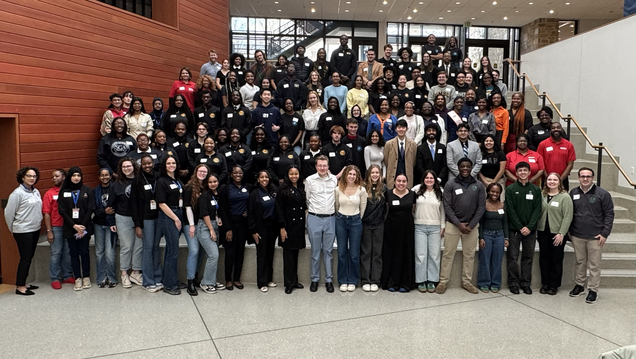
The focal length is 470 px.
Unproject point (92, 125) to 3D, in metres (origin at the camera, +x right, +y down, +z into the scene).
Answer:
(-3.62, -0.87, 7.53)

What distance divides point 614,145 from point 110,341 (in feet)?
27.6

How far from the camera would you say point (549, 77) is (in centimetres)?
1071

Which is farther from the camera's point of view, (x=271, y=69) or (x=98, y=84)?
(x=271, y=69)

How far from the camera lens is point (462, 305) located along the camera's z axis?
5578 millimetres

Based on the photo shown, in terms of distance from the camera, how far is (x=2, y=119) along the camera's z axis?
619 centimetres

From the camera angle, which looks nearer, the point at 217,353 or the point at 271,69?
the point at 217,353

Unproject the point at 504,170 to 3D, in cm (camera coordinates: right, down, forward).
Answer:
(274, -13, 690)

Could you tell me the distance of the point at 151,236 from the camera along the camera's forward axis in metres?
5.99

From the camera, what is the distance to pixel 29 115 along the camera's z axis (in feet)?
21.1

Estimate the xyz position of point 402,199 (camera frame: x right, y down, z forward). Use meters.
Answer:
(1.08, 0.25, 5.97)

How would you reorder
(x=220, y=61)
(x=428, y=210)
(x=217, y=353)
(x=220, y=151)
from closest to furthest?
(x=217, y=353)
(x=428, y=210)
(x=220, y=151)
(x=220, y=61)

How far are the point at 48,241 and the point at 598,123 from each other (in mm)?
9328

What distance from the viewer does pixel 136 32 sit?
8.41 meters

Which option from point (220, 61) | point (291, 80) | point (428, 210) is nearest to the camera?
point (428, 210)

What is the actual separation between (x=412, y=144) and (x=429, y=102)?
1551 millimetres

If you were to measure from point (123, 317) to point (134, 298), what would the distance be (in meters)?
0.62

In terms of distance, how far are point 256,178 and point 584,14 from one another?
45.6ft

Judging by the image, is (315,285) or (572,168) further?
(572,168)

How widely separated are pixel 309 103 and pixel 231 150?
5.96 feet

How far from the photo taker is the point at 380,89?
866cm

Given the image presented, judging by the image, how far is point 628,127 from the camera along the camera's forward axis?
7.89 metres

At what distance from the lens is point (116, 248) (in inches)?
250
